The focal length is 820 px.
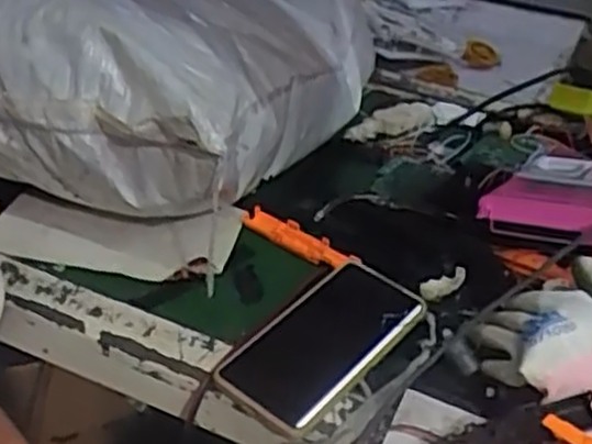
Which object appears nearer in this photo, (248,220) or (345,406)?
(345,406)

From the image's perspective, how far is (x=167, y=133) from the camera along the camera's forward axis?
0.536 m

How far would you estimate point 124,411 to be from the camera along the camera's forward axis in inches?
41.40

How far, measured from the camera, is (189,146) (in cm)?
54.2

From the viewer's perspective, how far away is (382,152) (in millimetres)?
863

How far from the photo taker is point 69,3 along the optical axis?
1.896 feet

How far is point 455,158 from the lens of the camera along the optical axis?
0.818 meters

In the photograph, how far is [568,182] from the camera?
0.715m

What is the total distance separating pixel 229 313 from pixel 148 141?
15.2 centimetres

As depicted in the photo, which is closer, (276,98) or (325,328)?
(325,328)

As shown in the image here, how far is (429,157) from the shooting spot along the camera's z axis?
2.780 feet

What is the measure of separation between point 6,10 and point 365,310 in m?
0.346

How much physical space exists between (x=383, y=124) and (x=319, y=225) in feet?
0.676

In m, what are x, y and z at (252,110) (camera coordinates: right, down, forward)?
(-0.035, -0.088, 0.647)

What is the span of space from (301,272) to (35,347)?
0.220 meters

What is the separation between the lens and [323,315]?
624 mm

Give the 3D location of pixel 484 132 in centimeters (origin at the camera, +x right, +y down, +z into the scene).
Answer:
(19.5, -9.2, 84.7)

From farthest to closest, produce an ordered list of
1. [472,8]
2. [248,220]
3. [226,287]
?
[472,8] > [248,220] > [226,287]

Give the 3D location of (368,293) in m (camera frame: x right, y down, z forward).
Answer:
(0.057, 0.056, 0.639)

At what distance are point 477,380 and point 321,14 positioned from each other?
1.433 ft

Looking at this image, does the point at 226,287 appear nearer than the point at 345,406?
No

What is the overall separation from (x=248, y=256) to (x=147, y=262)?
0.086 metres

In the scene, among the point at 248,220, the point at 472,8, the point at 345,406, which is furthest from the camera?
the point at 472,8
